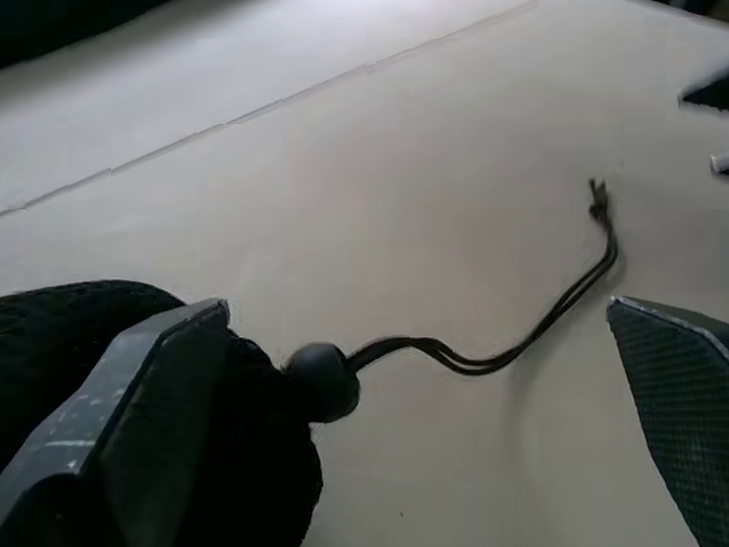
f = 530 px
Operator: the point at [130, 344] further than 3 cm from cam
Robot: Yes.
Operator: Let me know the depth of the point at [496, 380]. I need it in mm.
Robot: From the lens, the point at [496, 380] is about 170 mm away.
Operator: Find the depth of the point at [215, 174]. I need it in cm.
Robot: The camera sees the point at [215, 174] at a depth of 23.3 cm.
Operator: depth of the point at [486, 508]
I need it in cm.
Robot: The point at [486, 508] has a depth from the camera of 14.0 cm.
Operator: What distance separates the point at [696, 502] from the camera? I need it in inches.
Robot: The range from the camera to the point at [696, 502] is 2.9 in.
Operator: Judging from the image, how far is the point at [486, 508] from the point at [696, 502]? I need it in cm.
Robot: The direct distance between the point at [486, 508] and the point at [696, 502] works out to 7.5 cm.
